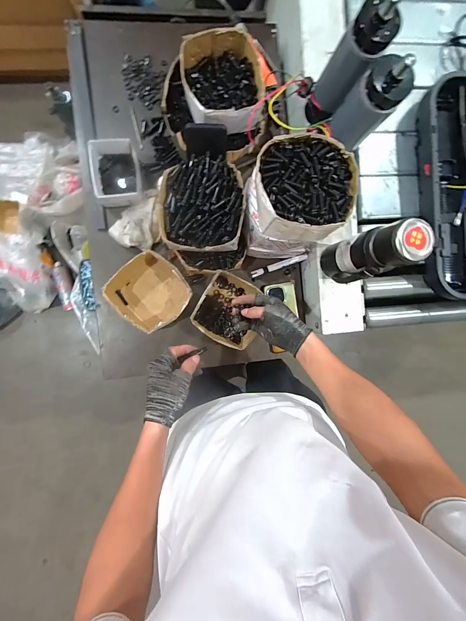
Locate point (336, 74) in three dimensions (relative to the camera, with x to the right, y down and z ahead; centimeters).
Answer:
(18.6, -42.5, 51.1)

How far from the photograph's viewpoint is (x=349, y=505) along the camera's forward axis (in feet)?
0.85

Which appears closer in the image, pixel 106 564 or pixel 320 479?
pixel 320 479

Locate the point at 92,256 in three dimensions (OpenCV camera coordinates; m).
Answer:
(-0.318, -0.123, 0.645)

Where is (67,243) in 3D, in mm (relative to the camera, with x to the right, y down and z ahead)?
(-678, -273, 1162)

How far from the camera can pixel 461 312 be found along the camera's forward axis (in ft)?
2.13

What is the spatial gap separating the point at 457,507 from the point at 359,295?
449 mm

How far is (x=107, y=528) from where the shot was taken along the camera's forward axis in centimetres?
36.2

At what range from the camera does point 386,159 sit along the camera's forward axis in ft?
2.18

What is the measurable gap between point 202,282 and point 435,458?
0.52 metres

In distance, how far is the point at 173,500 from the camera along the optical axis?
397 mm

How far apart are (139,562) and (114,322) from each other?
0.44 m

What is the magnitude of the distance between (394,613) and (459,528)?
0.387ft

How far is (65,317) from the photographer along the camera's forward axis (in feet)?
4.17

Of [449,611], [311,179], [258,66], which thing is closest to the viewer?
[449,611]

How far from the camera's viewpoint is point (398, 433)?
0.37 m

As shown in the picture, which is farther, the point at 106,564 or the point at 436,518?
the point at 106,564

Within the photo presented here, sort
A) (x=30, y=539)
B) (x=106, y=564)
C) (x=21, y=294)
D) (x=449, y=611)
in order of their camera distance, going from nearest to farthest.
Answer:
(x=449, y=611)
(x=106, y=564)
(x=21, y=294)
(x=30, y=539)

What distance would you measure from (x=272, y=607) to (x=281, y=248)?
1.634 ft

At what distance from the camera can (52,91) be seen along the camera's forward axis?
0.62 meters

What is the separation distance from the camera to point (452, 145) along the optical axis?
64.0 cm

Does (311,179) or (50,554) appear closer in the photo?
(311,179)

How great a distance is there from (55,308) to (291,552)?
1.32 m
